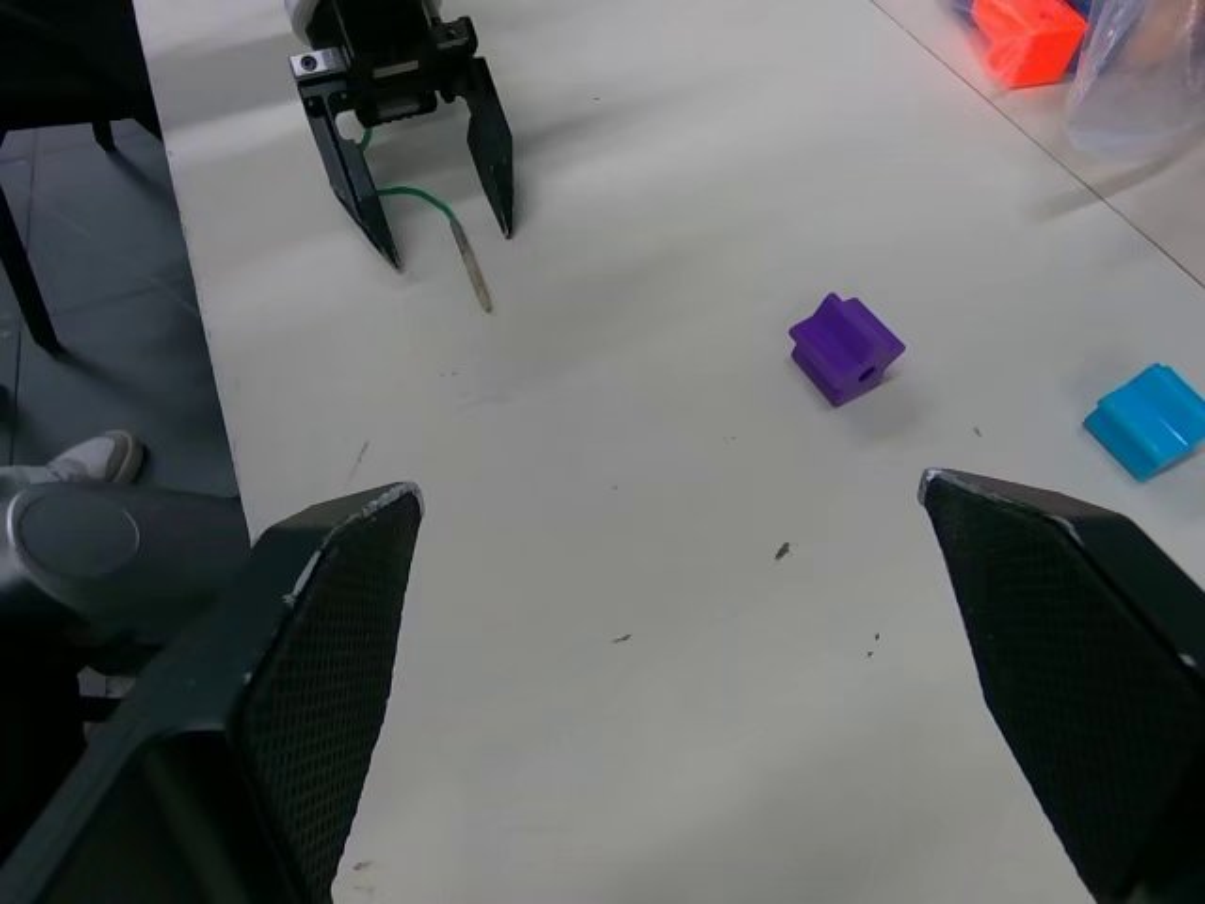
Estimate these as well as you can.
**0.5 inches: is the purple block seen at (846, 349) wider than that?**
yep

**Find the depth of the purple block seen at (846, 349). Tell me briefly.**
10.7 inches or so.

